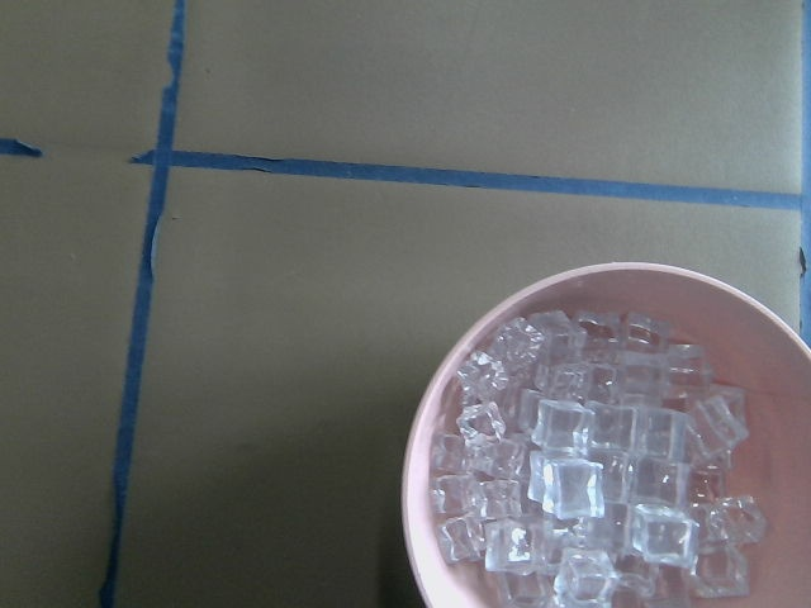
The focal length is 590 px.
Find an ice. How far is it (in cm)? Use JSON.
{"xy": [663, 532], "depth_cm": 29.3}
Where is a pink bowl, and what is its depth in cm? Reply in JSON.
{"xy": [755, 351], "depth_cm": 28.5}
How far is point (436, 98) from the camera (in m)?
0.369
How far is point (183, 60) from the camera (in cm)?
36.8
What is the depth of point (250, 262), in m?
0.358
